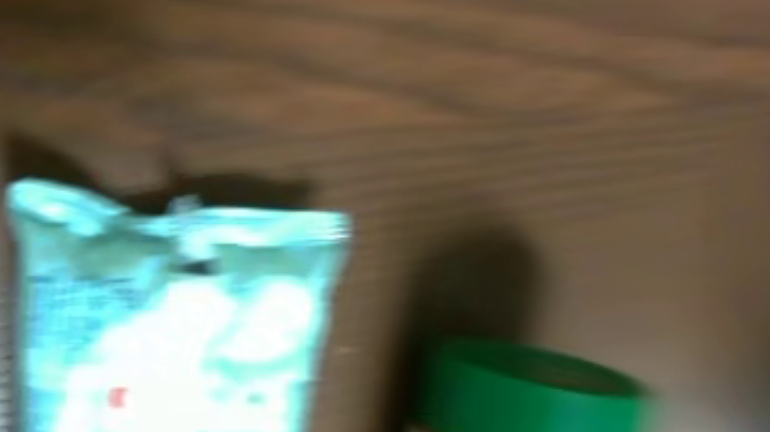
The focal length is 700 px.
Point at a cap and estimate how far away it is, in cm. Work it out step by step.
Pixel: (535, 409)
Endpoints: (429, 386), (640, 431)
Apparent span = sqrt((640 - 429)^2 + (431 - 386)^2) = 216 px
Actual span ≈ 5.9 cm
Distance from the camera = focal length * actual span / apparent span = 700 * 5.9 / 216 = 19.1 cm
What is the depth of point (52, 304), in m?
0.16
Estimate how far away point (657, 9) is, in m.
0.25
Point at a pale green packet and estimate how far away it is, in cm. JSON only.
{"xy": [174, 302], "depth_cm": 16.7}
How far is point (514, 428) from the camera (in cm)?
18.6
